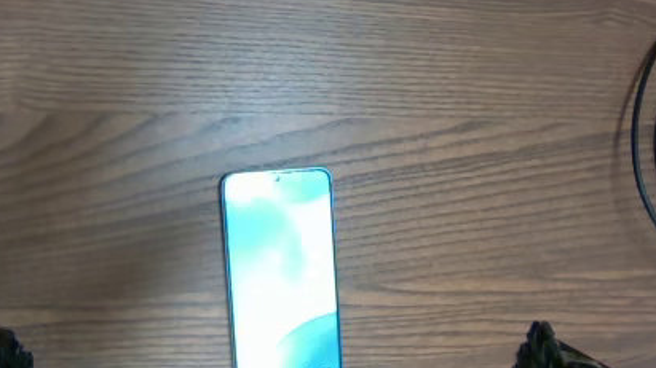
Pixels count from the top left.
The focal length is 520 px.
farther item, the surface at x=173, y=196 vs the surface at x=495, y=203:
surface at x=495, y=203
the surface at x=492, y=327 observed depth (metres):
0.413
the surface at x=433, y=99 depth (from camera) (metres):
0.388
estimated 3D distance, the surface at x=433, y=99 to the surface at x=275, y=62 (metres):
0.120
the surface at x=275, y=62 camera depth (metres):
0.350
